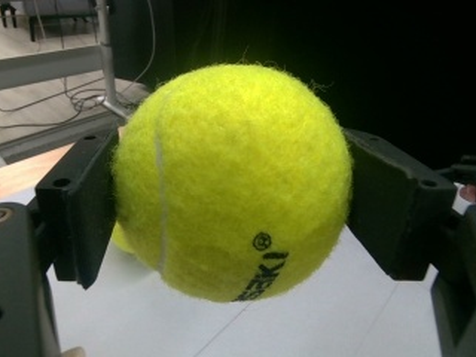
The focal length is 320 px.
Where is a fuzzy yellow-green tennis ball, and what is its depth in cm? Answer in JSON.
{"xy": [231, 162], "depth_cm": 7.6}
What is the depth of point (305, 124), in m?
0.082
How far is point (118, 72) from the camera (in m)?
2.201
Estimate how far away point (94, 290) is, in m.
0.294
